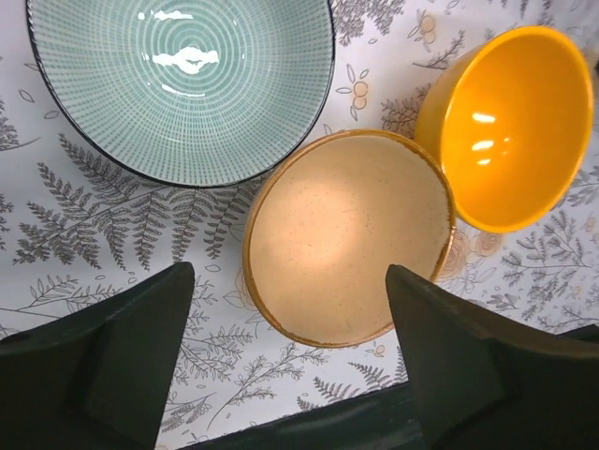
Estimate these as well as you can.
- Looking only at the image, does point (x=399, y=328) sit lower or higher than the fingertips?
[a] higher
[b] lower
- [b] lower
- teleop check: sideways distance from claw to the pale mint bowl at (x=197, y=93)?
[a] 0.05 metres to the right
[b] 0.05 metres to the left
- [b] 0.05 metres to the left
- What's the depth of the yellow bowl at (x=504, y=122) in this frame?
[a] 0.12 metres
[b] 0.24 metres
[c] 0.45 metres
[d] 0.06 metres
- [b] 0.24 metres
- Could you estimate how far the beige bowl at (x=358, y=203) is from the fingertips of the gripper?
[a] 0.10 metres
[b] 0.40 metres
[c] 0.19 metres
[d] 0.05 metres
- [a] 0.10 metres
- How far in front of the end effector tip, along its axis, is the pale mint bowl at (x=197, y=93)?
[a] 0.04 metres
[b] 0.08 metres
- [b] 0.08 metres
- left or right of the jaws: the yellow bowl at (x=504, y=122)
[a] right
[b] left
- [a] right
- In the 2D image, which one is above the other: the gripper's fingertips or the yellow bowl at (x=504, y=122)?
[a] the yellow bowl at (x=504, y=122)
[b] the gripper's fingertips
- [a] the yellow bowl at (x=504, y=122)
